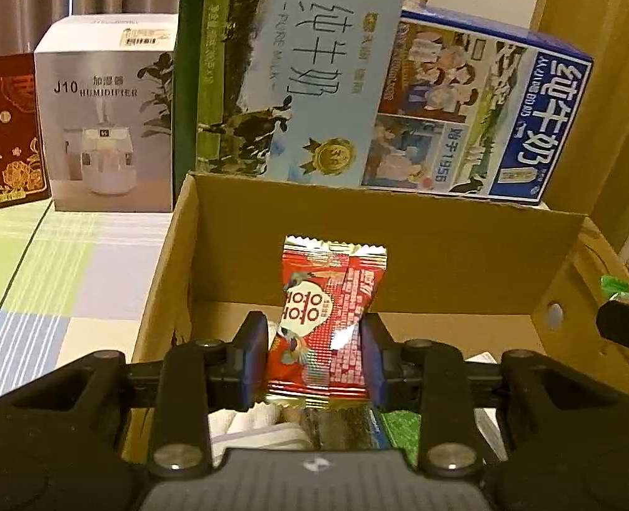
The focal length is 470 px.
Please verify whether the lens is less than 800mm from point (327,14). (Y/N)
Y

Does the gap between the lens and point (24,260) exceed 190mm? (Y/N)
Y

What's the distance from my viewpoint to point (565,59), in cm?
47.0cm

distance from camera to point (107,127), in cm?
40.0cm

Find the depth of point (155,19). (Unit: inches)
16.0in

